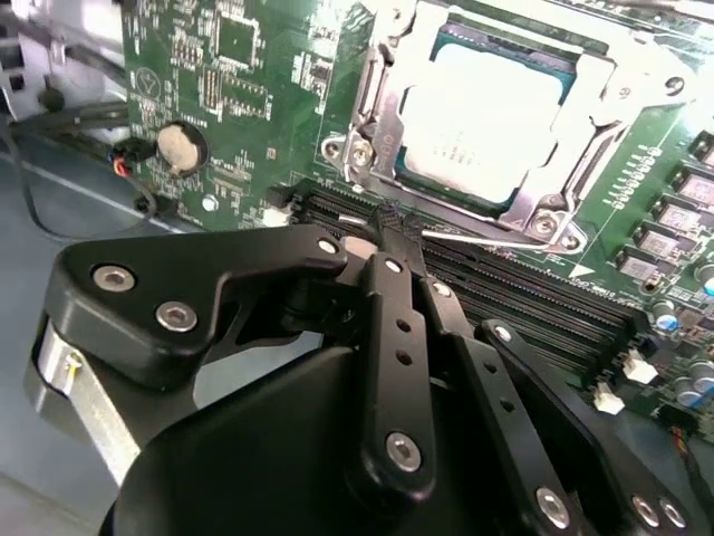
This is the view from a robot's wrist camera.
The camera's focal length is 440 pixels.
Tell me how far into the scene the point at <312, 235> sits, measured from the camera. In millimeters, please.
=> 114 mm
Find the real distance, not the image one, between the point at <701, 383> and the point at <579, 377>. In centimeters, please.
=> 4.1 cm
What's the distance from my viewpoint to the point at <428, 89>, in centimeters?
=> 14.0 cm
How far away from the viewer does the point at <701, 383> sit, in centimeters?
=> 16.1 cm
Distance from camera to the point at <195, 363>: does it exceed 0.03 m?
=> yep
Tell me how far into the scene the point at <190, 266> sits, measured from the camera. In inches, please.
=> 3.3 in
